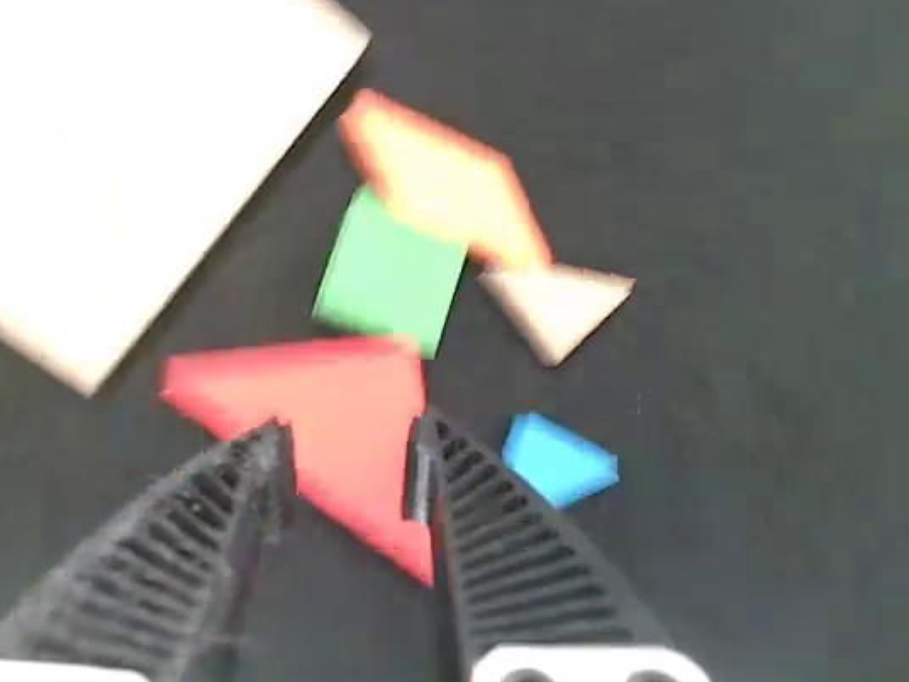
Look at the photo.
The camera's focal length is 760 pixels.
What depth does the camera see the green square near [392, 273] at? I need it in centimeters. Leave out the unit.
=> 20
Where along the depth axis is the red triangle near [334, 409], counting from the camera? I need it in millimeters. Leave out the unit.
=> 192
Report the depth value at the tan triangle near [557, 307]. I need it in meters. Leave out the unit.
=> 0.22
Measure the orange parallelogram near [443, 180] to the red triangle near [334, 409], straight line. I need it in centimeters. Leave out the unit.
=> 7
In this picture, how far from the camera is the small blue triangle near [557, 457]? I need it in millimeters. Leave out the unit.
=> 212
